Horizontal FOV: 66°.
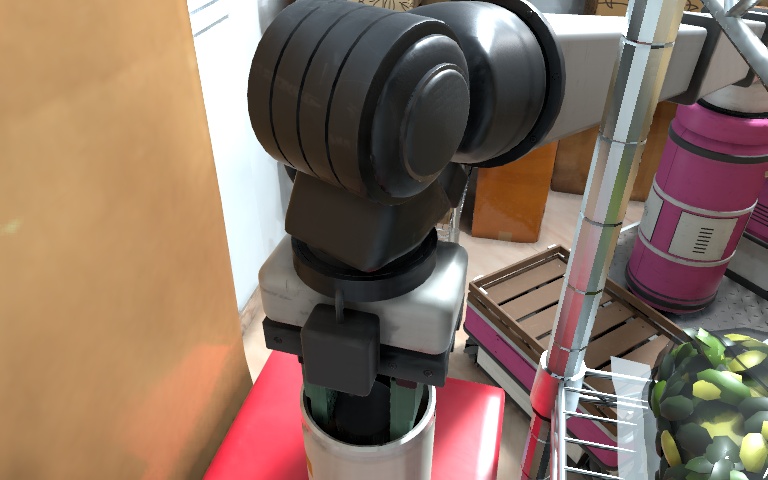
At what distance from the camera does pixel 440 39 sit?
211 millimetres

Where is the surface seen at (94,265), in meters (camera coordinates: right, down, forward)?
(-0.141, 0.012, 0.285)

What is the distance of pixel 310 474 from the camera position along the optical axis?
363 millimetres

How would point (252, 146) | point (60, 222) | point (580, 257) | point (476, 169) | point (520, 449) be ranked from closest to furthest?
point (60, 222) → point (580, 257) → point (520, 449) → point (252, 146) → point (476, 169)

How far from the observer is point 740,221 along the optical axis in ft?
4.417

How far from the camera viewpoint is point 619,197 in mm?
323

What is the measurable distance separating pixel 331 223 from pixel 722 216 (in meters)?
1.326

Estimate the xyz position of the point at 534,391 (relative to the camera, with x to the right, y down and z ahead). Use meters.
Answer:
(0.111, 0.112, 0.434)

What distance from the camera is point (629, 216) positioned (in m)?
2.338

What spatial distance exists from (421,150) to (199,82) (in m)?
0.200

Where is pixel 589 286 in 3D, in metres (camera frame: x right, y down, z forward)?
(0.126, 0.028, 0.360)

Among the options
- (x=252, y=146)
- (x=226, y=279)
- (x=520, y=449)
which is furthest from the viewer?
(x=252, y=146)

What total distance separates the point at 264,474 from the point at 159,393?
10.0 cm

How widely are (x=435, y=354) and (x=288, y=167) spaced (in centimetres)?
11.3

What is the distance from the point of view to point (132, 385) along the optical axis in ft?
1.085

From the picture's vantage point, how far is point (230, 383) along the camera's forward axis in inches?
18.17

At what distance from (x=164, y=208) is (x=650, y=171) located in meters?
2.333

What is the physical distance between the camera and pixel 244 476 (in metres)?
0.407

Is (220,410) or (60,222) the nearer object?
(60,222)

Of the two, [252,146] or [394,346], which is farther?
[252,146]

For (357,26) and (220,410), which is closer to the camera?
(357,26)

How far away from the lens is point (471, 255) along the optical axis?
6.995 ft

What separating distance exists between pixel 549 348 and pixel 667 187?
1124mm
